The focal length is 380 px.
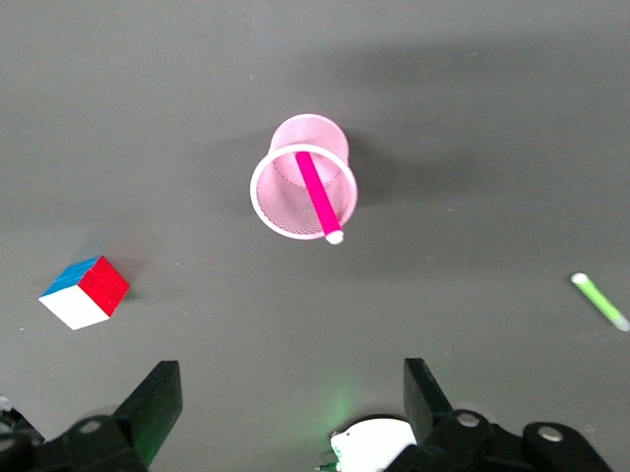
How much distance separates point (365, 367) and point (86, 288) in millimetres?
410

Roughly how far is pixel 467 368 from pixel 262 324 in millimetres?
327

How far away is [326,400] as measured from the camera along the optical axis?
2.158ft

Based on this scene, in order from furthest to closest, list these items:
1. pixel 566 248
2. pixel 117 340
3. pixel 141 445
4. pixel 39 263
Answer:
pixel 117 340, pixel 39 263, pixel 566 248, pixel 141 445

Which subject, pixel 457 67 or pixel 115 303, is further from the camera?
pixel 115 303

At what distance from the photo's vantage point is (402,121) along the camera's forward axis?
0.383 meters

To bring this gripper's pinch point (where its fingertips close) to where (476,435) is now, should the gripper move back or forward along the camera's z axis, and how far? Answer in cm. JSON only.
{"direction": "back", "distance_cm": 6.6}

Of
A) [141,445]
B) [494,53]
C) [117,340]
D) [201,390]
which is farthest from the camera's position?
[201,390]

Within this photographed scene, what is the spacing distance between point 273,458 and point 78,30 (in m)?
0.787

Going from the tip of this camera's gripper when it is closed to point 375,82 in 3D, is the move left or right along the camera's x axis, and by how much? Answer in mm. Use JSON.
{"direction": "right", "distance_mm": 65}

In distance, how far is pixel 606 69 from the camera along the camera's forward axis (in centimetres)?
35.1

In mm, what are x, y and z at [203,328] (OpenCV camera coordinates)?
(-170, 132, 565)

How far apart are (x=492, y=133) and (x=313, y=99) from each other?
18.5 cm

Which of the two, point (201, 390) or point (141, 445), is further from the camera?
point (201, 390)

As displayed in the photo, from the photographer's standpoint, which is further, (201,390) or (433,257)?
(201,390)

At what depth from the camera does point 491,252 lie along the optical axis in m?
0.470

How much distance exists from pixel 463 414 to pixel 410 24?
0.334 metres

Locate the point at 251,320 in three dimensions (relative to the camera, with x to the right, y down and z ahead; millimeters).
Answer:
(-96, 115, 551)

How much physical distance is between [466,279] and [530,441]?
16.73 inches

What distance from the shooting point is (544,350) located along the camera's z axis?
0.568 m

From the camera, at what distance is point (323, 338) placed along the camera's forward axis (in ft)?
1.869

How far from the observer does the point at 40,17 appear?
340mm

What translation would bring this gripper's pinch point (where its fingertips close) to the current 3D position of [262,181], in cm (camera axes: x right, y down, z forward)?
(-4.0, -11.5, 17.9)

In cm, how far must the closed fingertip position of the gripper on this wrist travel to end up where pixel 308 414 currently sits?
57.9

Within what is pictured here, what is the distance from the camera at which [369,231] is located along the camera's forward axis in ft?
1.508

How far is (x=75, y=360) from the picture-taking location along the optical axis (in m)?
0.619

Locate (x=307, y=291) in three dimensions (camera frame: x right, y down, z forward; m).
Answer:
(-0.014, 0.069, 0.517)
